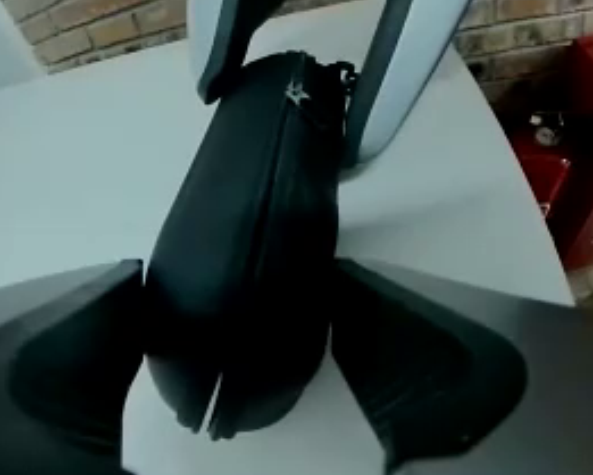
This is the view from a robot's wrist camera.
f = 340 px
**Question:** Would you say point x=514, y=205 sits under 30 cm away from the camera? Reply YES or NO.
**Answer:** YES.

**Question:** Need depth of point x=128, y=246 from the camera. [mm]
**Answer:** Estimated at 188 mm.

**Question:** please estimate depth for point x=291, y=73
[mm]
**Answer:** I'd estimate 123 mm.

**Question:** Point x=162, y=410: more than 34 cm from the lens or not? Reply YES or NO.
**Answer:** NO.

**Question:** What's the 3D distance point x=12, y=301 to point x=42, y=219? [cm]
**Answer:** They're about 18.4 cm apart.

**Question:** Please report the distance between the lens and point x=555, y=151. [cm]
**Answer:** Roughly 49.9 cm.

